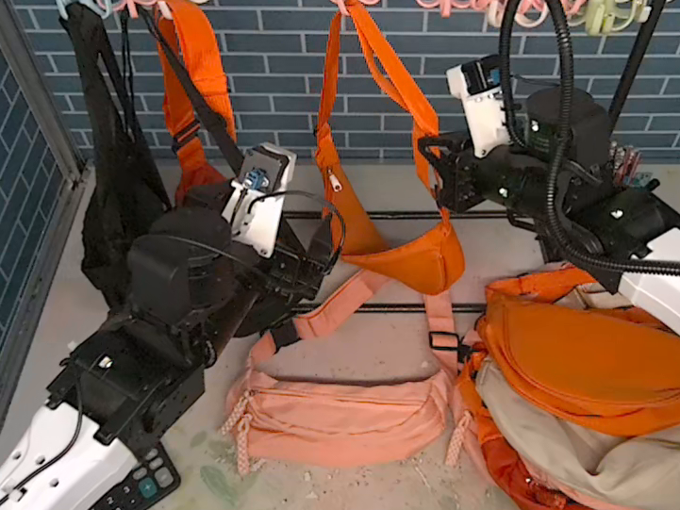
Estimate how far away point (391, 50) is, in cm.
73.0
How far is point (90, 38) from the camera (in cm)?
70.9
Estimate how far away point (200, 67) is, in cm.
75.8
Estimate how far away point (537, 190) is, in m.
0.633
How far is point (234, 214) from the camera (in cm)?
61.8
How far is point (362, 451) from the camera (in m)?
0.867
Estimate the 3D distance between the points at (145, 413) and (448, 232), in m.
0.437
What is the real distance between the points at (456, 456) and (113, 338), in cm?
52.1
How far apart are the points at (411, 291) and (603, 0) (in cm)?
47.7
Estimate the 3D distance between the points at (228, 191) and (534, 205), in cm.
28.6
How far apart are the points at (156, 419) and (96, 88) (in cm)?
40.7
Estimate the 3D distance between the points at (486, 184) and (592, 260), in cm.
14.8
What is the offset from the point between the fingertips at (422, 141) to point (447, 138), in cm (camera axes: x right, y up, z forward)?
2.2, -0.3, -5.5
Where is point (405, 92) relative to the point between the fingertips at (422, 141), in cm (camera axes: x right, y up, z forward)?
-2.1, 4.8, -3.3
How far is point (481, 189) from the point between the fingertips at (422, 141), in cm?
11.2
